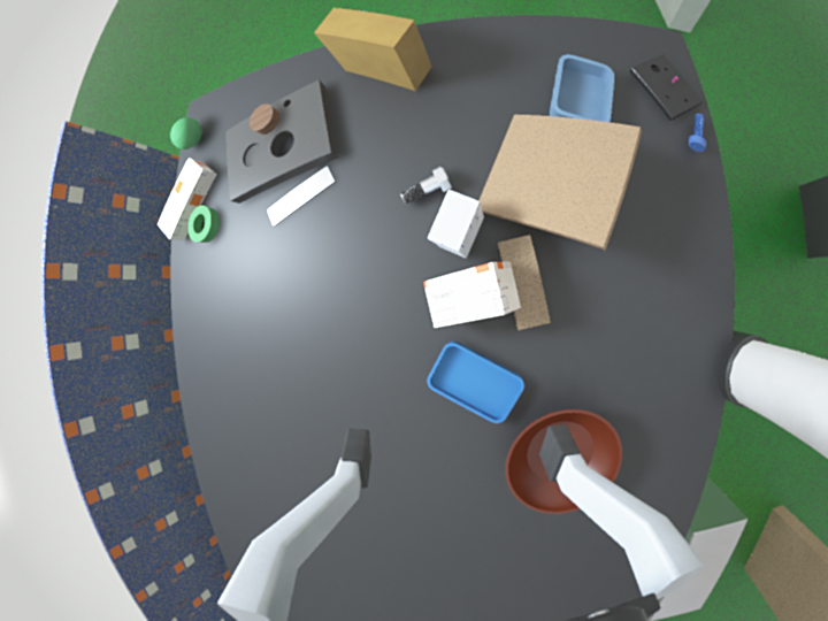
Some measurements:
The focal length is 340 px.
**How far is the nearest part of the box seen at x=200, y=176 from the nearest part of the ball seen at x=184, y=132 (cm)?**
3.3

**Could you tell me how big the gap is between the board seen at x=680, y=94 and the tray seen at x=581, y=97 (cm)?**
4.2

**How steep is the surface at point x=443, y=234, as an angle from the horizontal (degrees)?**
0

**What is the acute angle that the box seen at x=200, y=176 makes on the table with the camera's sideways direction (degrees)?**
54

